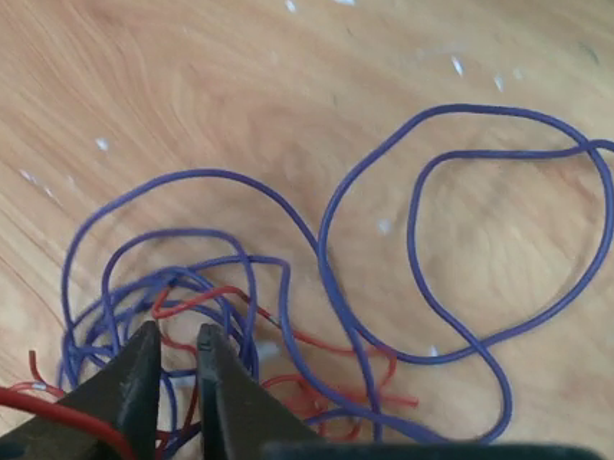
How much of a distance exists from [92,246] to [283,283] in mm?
57

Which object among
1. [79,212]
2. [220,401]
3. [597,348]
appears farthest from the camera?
[79,212]

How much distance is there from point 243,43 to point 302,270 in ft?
0.221

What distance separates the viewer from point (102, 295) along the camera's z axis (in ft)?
0.551

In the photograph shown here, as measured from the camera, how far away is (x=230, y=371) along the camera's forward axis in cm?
11.0

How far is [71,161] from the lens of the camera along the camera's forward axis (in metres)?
0.177

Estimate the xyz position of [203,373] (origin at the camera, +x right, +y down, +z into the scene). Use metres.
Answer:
(-0.019, 0.026, 0.108)

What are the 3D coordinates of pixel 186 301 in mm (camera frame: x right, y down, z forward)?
(-33, 19, 165)

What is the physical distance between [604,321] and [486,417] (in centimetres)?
3.5

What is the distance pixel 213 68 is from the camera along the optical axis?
17.8 cm

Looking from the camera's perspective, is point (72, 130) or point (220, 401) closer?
point (220, 401)

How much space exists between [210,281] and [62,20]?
9.6cm

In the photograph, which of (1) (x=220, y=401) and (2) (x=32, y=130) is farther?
(2) (x=32, y=130)

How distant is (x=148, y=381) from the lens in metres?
0.111

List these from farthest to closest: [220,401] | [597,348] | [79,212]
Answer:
[79,212]
[597,348]
[220,401]

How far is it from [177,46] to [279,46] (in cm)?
3.0

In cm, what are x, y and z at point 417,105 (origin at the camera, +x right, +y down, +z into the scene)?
(2.8, -3.2, 16.9)

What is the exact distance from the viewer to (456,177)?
16.4 centimetres

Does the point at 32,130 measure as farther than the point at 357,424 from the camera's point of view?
Yes

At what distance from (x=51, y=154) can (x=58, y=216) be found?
0.064 ft

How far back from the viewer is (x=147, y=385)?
0.108 meters

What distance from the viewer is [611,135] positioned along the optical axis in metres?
0.162

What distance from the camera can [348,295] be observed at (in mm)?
161
